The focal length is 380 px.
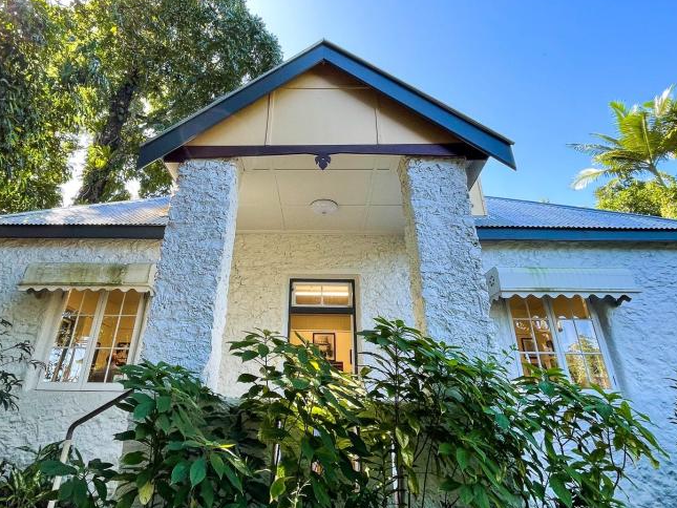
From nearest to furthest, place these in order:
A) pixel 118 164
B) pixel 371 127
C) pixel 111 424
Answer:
1. pixel 371 127
2. pixel 111 424
3. pixel 118 164

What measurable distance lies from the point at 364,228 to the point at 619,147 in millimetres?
15889

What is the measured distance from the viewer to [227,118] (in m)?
3.96

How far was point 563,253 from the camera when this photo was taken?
6.19m

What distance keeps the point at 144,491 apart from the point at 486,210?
613cm

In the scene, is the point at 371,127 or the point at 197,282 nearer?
the point at 197,282

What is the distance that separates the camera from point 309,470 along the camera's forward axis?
238 cm

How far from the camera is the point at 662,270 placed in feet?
20.1

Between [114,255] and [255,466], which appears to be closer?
[255,466]

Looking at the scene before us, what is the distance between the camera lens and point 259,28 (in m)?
11.1

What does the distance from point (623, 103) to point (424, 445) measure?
18419 millimetres

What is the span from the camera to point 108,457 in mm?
5228

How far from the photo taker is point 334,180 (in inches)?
184

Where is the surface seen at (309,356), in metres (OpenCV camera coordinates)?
(-0.20, 0.64, 2.52)

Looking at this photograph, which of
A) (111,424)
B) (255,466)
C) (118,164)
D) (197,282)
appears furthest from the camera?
(118,164)

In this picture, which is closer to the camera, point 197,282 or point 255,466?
point 255,466

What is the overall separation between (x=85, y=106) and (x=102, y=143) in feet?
10.7

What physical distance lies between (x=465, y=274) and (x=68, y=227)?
236 inches

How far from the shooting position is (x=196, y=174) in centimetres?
380

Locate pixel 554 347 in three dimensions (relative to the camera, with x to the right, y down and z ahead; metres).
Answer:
(3.13, 1.31, 5.97)

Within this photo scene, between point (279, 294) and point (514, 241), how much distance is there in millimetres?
3782

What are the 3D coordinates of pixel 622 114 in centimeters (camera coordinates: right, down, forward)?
(1130, -570, 1551)

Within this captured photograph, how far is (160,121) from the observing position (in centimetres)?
1211
